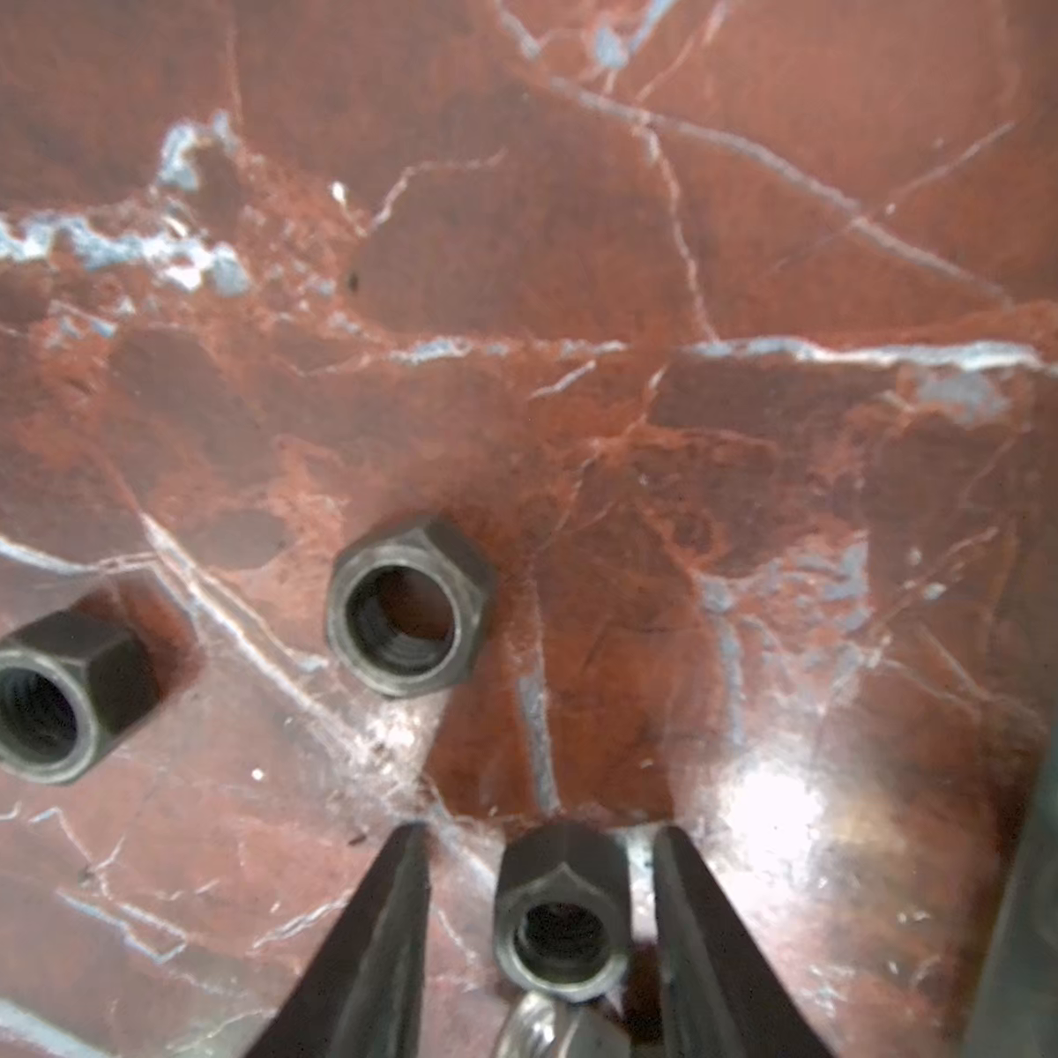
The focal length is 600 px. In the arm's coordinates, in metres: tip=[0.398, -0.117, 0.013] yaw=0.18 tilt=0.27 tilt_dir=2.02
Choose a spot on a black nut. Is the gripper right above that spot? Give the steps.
Black nut: pixel (560, 924)
Spot straight below the gripper: (542, 871)
Gap right in the image ~ 0.003 m
Gap up in the image ~ -0.009 m
Image right, in the arm's axes = (cos(yaw), sin(yaw)) = (cos(0.18), sin(0.18)) = (0.984, 0.179)
Image up, in the arm's axes = (-sin(yaw), cos(yaw)) = (-0.179, 0.984)
Move = gap right * image right + gap up * image up = 0.003 * (0.984, 0.179) + (-0.009) * (-0.179, 0.984) = (0.005, -0.008) m
Target = tip + move = (0.398, -0.117) + (0.005, -0.008) = (0.403, -0.125) m
Length of the move = sqrt(0.005**2 + (-0.008)**2) = 0.009 m
Lined up (within 0.02 m)? 0.009 < 0.02, so yes
